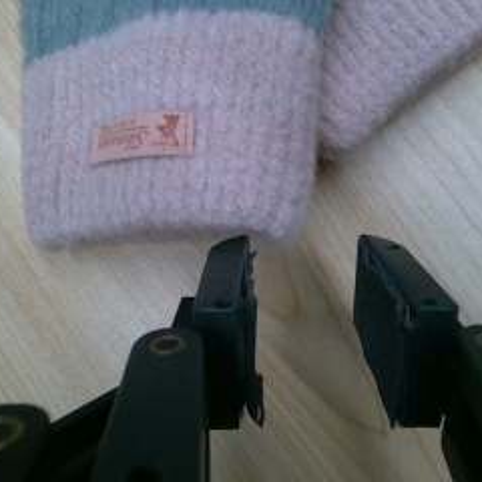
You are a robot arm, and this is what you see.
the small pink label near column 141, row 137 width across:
0.010 m
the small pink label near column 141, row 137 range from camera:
0.100 m
